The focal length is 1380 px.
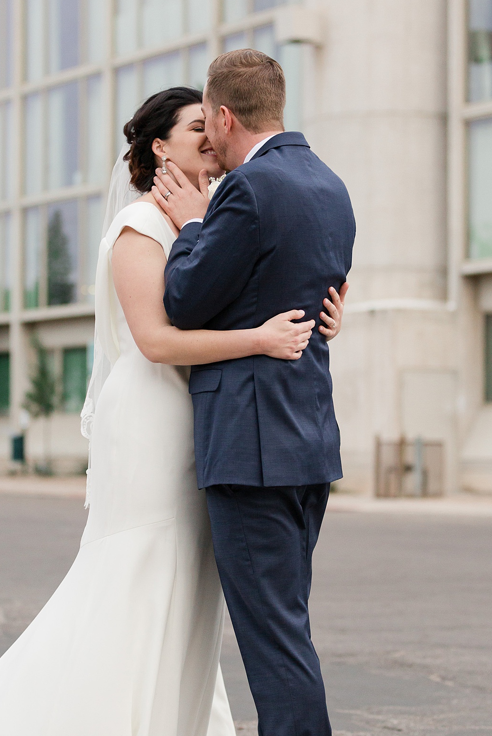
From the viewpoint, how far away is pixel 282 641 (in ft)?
11.5

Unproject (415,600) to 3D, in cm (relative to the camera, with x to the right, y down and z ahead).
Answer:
(128, 176, 1049)

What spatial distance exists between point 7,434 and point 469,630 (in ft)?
108

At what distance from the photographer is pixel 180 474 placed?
12.3 ft

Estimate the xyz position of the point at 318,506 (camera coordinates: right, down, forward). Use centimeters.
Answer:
(19, 37, 365)

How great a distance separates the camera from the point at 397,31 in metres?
28.4

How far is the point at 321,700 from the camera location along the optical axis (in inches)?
139

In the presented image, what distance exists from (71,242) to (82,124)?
10.6 feet

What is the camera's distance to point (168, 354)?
11.8ft

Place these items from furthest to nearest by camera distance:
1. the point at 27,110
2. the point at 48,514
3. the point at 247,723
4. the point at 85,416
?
the point at 27,110, the point at 48,514, the point at 247,723, the point at 85,416

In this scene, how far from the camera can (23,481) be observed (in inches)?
1410

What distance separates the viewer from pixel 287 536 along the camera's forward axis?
3.51 m

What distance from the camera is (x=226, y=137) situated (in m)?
3.64

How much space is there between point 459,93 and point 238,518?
1020 inches

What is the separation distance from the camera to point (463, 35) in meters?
28.3

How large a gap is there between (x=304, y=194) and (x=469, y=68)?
2590cm

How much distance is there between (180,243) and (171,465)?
600mm

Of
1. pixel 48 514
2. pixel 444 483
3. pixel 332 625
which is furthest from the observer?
pixel 444 483

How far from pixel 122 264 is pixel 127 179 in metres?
0.65

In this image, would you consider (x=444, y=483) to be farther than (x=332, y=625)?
Yes

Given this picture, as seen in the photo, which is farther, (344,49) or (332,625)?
(344,49)

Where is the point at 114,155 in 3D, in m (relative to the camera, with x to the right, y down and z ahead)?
(-3.50, -5.64, 36.62)

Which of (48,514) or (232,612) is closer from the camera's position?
(232,612)
